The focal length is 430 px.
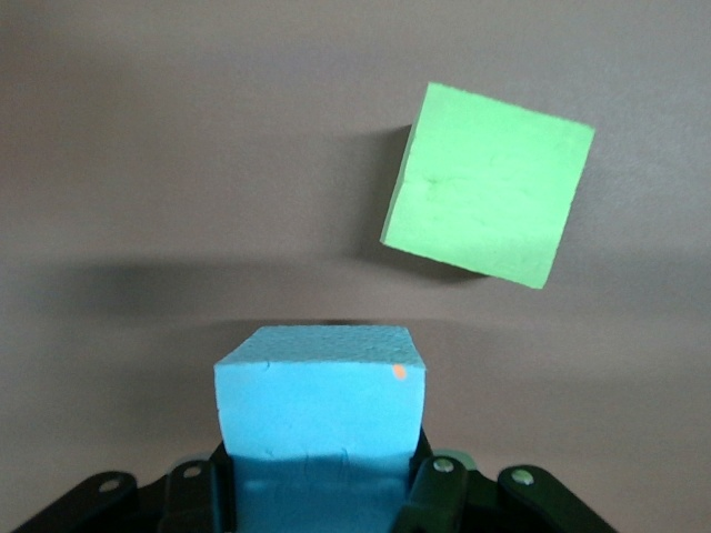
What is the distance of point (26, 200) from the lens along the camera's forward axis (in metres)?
0.218

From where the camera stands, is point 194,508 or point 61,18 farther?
point 61,18

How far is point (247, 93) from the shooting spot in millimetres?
207

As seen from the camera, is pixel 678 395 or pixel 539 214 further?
pixel 678 395

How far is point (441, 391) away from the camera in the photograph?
0.218 m

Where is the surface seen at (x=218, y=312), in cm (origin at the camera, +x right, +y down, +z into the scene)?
(-7.1, 2.3, 21.8)

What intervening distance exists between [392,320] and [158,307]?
120 mm

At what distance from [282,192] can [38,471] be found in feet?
0.670

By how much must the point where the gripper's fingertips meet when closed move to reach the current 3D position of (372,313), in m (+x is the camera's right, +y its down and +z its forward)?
(0.018, -0.037, 0.051)

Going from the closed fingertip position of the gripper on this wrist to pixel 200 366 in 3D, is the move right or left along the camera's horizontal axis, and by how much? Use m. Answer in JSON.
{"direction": "left", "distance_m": 0.071}

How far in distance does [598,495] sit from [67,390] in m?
0.285

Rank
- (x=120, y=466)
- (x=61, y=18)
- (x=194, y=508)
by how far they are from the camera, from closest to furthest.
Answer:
(x=194, y=508) → (x=61, y=18) → (x=120, y=466)

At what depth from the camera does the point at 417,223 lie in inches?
6.08

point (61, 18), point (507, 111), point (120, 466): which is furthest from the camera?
point (120, 466)

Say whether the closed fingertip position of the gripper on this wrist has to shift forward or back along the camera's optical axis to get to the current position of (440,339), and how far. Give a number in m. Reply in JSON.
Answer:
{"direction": "forward", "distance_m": 0.051}

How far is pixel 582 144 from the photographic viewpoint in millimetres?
148

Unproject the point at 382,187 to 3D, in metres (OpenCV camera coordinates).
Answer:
(0.012, -0.039, 0.208)

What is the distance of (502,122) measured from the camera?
149mm

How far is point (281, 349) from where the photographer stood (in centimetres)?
13.3

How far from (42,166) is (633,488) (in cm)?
34.4

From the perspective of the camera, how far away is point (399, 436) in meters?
0.115

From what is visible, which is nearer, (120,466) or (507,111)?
(507,111)

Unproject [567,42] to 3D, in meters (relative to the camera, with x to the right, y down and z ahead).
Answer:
(0.097, -0.105, 0.198)

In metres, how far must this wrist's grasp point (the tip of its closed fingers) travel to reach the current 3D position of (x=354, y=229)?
0.092

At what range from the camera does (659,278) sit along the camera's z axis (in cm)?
20.7

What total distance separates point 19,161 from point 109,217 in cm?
5.4

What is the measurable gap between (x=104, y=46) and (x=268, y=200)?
11.0 centimetres
